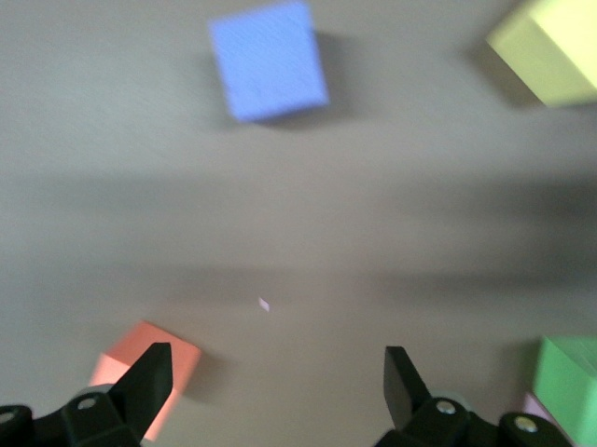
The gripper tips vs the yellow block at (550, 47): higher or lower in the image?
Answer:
Lower
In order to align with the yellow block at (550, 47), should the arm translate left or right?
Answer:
right
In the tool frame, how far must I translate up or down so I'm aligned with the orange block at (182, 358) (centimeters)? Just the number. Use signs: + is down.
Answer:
6.7
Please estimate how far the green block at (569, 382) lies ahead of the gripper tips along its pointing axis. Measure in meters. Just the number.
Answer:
0.115
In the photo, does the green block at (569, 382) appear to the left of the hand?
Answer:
No
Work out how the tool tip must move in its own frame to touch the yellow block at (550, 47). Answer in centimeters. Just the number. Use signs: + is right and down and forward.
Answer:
16.4, -16.7, 7.2
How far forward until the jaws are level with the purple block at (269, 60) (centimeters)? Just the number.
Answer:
7.4
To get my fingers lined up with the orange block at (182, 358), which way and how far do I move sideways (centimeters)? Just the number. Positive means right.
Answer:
-9.5
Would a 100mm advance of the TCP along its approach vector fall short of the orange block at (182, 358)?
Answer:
Yes
